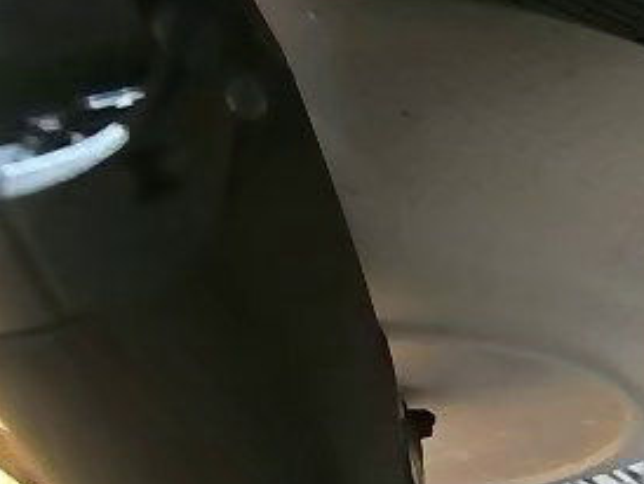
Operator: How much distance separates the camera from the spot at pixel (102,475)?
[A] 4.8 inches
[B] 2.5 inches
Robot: B
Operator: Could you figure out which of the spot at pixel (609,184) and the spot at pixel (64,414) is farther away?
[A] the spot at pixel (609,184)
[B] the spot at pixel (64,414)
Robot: A
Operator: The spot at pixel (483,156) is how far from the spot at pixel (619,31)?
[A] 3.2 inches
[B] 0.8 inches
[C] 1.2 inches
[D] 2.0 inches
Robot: B
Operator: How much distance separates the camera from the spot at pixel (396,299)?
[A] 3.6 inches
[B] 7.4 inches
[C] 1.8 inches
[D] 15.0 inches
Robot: A
